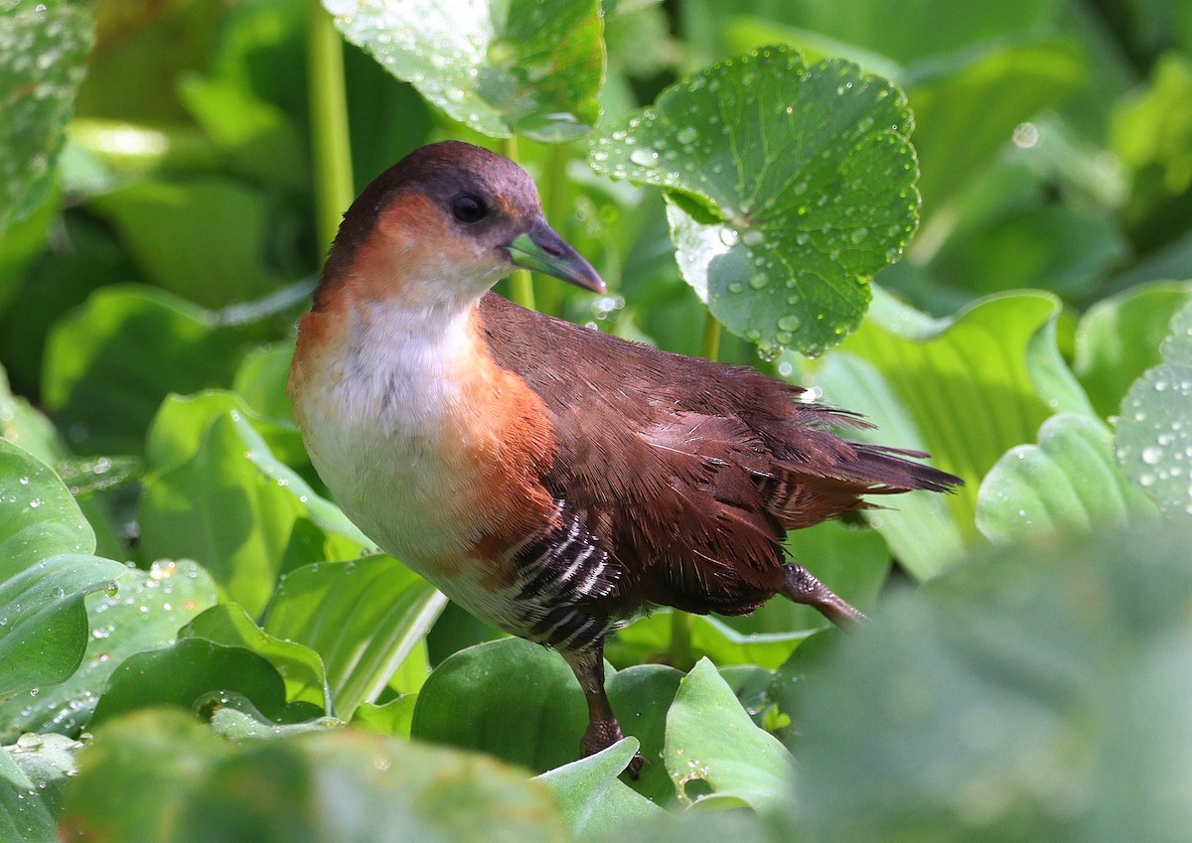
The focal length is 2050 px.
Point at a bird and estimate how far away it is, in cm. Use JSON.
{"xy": [554, 431], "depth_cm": 41.6}
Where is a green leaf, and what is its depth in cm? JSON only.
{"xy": [776, 189], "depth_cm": 44.3}
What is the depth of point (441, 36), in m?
0.45
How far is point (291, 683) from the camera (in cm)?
43.1
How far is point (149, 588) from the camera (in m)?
0.44
